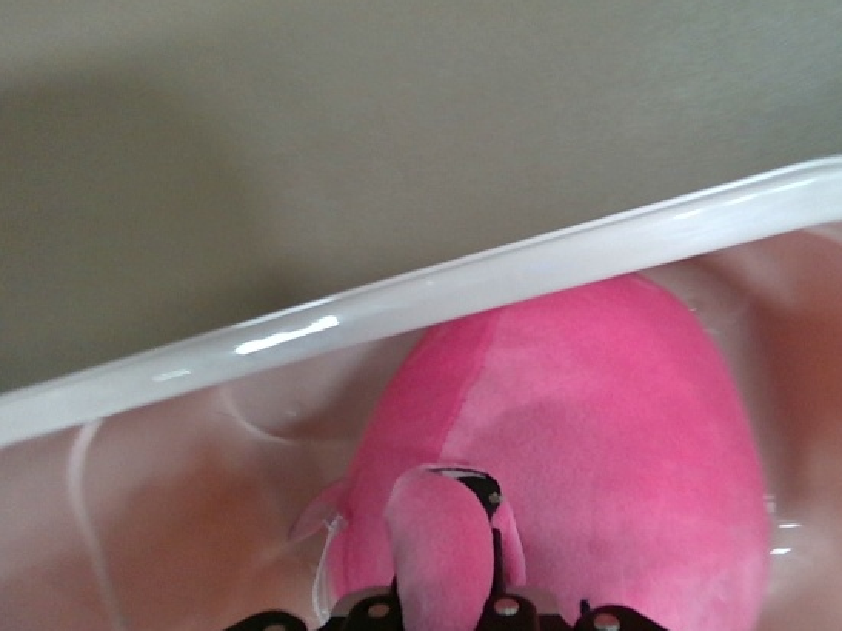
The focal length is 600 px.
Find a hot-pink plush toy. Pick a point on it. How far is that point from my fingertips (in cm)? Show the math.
Where the fingertips would meet: pixel (455, 560), depth ≈ 16.4 cm
Hot-pink plush toy: pixel (616, 465), depth ≈ 17.5 cm
Forward = object depth − fingertip depth = 17.5 − 16.4 = 1.1 cm
Right of the fingertips ≈ 4.6 cm
Down from the fingertips ≈ -2.4 cm
Distance = √(forward² + right² + down²) = √(1.1² + 4.6² + (-2.4)²) = 5.3 cm
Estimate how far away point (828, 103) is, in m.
0.247
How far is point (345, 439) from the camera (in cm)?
29.7
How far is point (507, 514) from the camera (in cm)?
14.2
